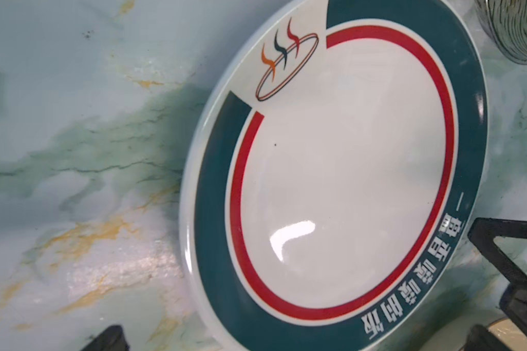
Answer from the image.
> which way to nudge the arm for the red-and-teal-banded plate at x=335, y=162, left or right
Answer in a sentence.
To line up with the red-and-teal-banded plate at x=335, y=162, the gripper must shift right.
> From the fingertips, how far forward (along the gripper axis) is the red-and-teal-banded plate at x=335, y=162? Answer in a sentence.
The red-and-teal-banded plate at x=335, y=162 lies ahead of the gripper tips, along the gripper axis, by 90 millimeters.
